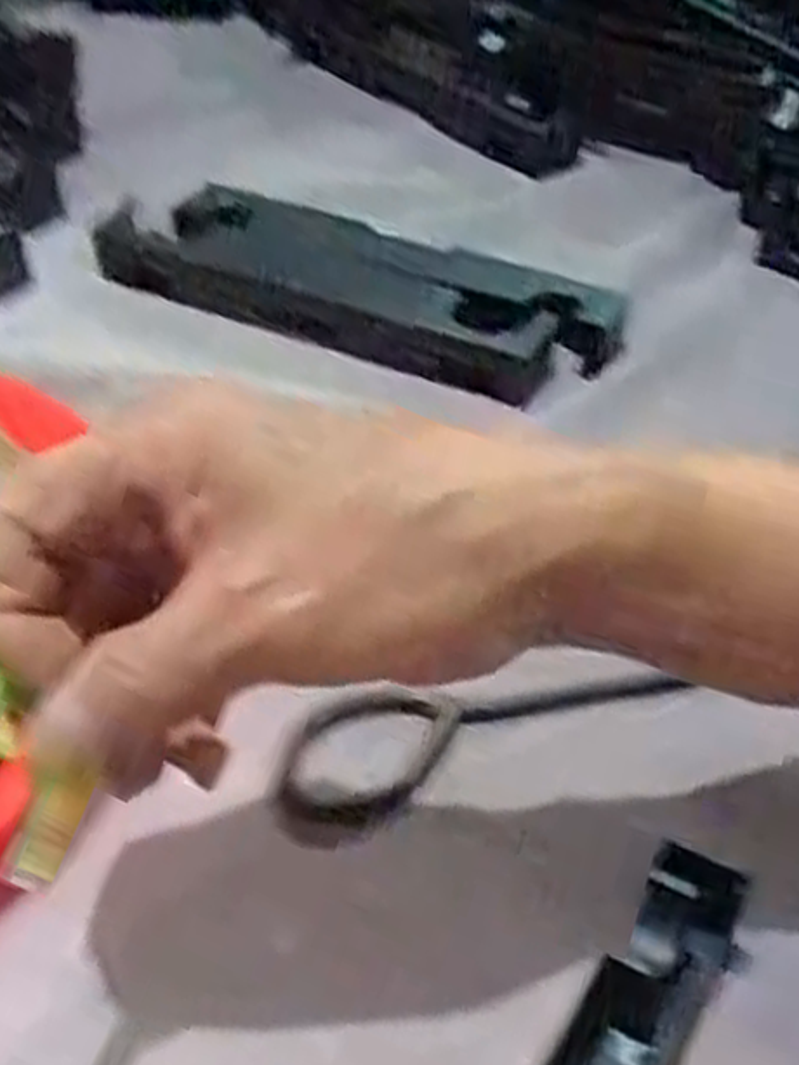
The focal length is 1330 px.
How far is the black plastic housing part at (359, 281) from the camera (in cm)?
52.8
